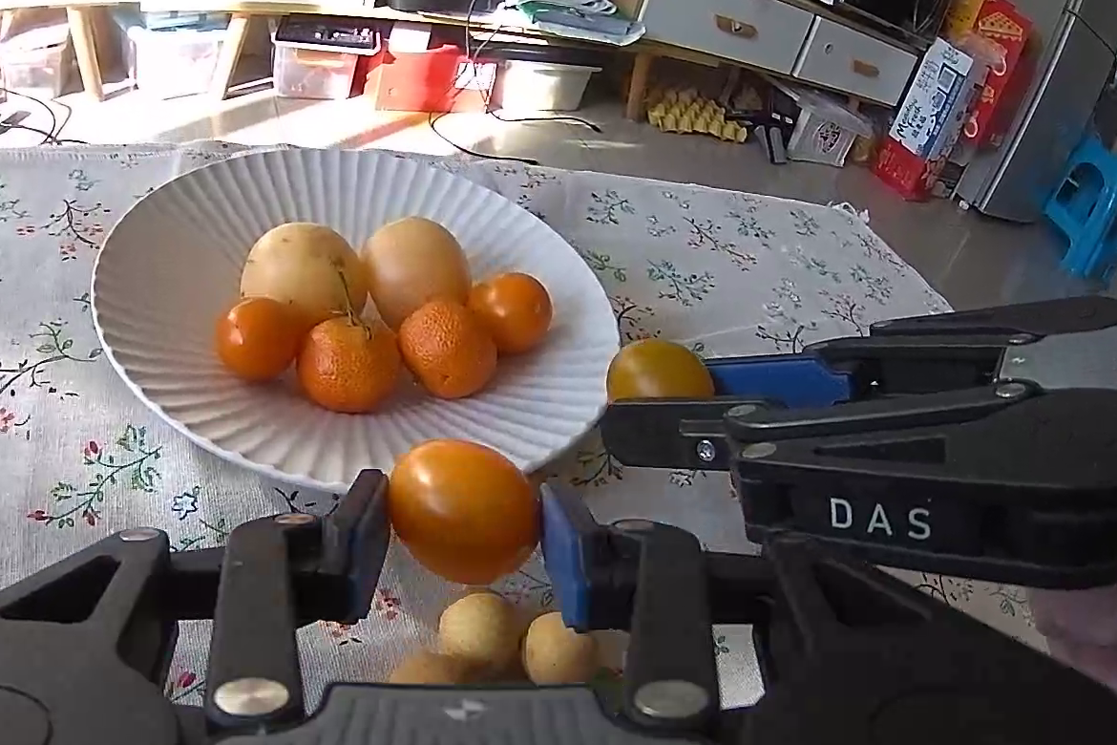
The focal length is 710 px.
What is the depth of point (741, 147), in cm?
123.8
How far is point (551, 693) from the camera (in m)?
0.061
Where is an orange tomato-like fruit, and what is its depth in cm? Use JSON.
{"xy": [514, 305], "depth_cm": 21.5}
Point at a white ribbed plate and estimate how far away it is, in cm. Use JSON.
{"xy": [169, 266], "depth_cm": 21.5}
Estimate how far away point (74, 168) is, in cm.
27.6
